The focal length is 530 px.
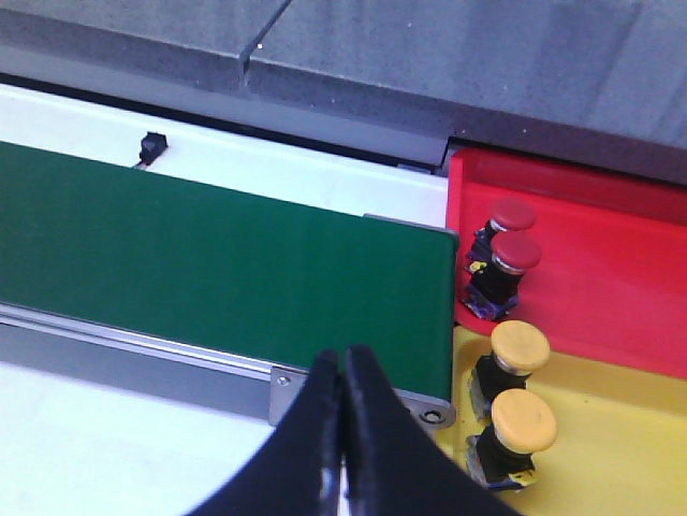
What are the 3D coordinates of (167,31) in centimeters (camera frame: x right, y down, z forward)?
(-17.9, -22.2, 55.4)

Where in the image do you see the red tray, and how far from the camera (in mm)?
(612, 270), 508 mm

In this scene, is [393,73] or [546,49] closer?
[393,73]

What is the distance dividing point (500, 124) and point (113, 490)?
45.0cm

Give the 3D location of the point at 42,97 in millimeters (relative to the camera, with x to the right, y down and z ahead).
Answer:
(-344, -171, 616)

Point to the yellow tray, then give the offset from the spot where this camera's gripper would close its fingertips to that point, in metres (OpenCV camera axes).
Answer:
(623, 441), offset (0.200, 0.108, 0.265)

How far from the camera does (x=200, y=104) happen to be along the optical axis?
0.599 meters

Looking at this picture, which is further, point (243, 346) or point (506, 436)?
point (243, 346)

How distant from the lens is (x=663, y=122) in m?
0.538

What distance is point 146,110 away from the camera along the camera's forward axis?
0.619m

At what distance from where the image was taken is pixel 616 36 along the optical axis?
0.697 m

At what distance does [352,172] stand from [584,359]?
30.1 centimetres

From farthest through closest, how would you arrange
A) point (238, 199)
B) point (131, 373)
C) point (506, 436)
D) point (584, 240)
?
point (584, 240), point (238, 199), point (131, 373), point (506, 436)

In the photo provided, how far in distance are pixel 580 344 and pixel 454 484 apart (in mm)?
375

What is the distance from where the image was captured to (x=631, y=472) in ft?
1.199

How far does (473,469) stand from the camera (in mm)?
342

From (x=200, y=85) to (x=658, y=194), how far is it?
494mm

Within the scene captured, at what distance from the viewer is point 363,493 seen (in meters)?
0.068

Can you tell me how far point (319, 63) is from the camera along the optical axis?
0.544 metres
